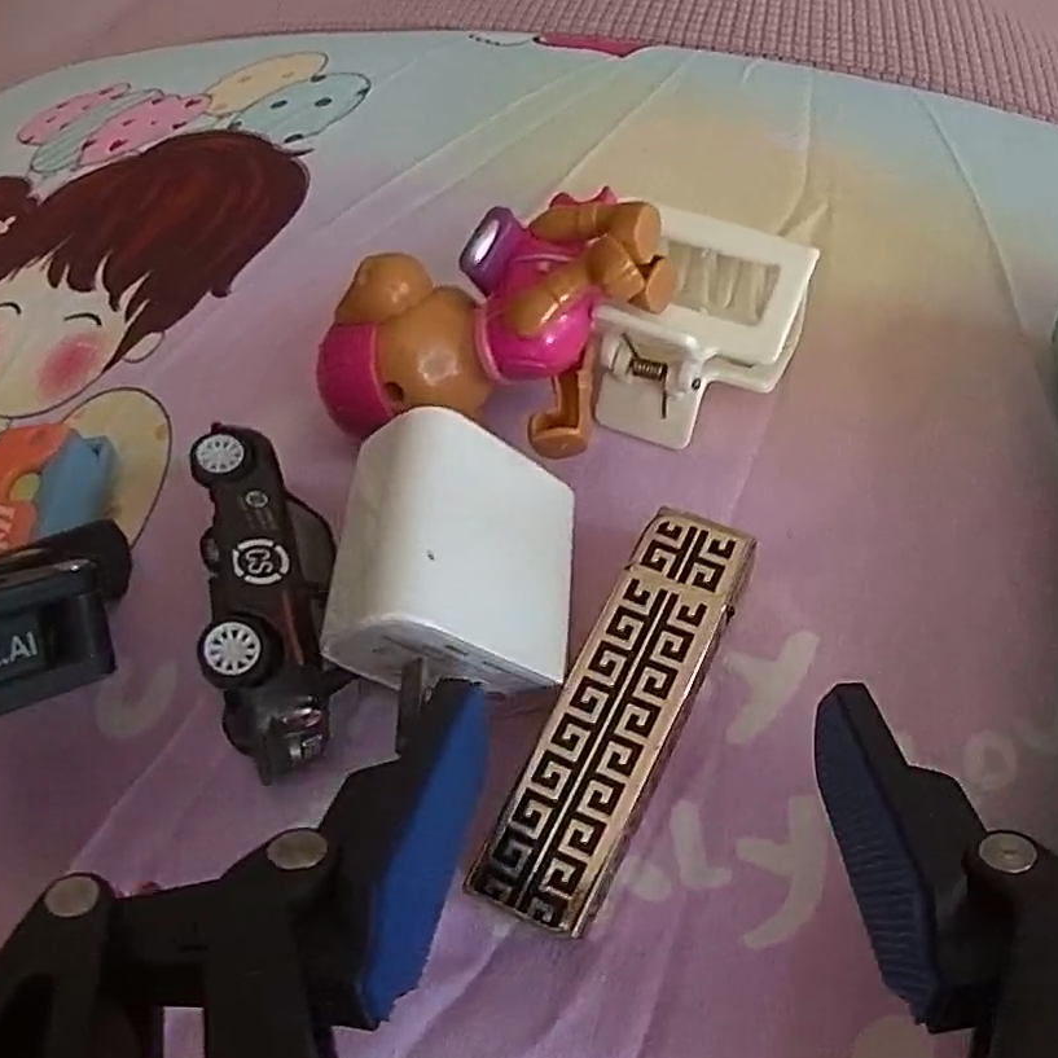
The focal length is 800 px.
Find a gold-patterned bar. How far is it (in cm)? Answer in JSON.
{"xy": [547, 864], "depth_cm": 11.6}
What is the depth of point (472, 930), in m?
0.12
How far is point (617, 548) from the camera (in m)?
0.16
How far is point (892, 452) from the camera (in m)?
0.17
